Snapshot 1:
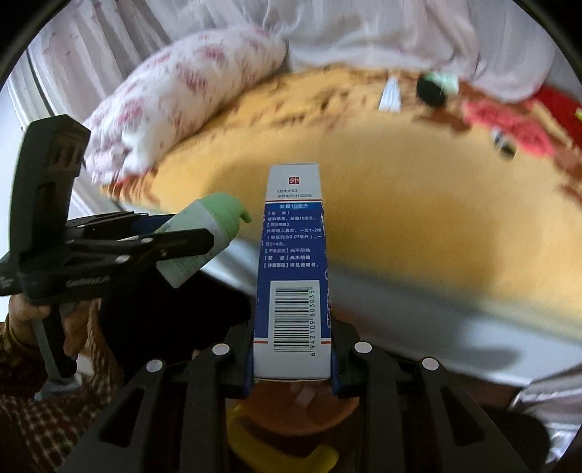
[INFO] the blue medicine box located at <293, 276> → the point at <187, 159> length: 12.6 inches
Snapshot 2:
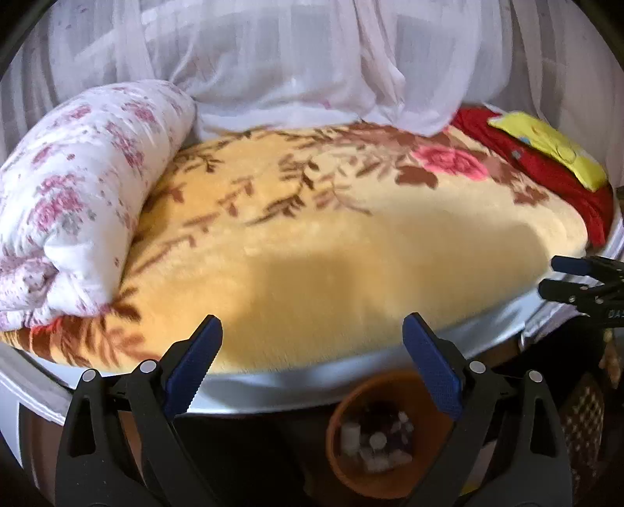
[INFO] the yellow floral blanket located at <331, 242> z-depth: 10.3 inches
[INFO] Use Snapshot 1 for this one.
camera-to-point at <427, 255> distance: 5.2 inches
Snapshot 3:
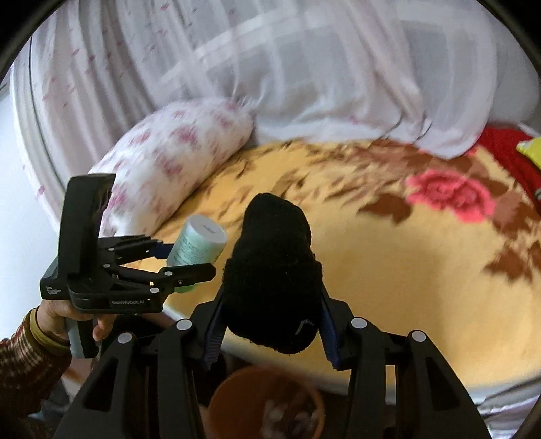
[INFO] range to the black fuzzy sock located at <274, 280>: 3.5 inches
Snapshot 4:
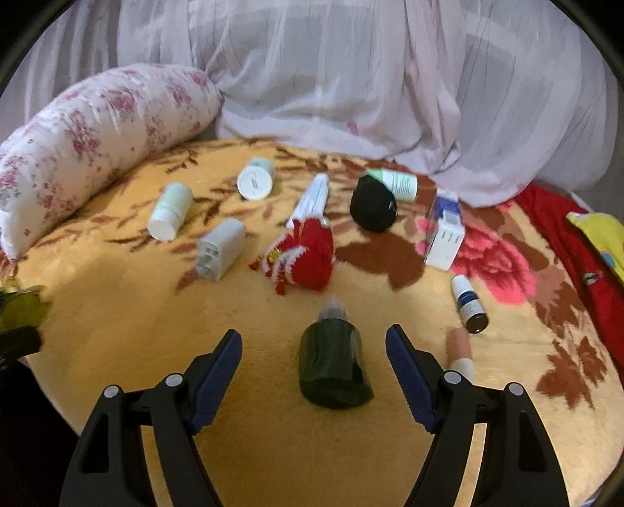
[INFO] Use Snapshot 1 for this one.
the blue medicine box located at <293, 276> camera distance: 3.6 inches
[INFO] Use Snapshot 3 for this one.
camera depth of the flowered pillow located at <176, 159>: 18.8 inches
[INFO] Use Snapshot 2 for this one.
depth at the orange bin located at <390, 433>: 17.0 inches
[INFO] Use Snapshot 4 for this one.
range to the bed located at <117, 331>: 4.7 inches
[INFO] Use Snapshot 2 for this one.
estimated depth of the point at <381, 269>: 8.9 inches
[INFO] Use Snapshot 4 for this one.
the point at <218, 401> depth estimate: 3.1 inches
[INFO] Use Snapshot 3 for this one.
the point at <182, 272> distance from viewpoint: 6.6 inches
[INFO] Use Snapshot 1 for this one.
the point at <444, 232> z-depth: 4.9 inches
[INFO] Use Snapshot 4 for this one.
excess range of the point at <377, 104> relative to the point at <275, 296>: 8.3 inches
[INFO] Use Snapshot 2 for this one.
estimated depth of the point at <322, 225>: 11.5 inches
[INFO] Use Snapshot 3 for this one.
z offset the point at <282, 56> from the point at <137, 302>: 13.8 inches
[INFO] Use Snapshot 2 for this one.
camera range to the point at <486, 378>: 2.3 inches
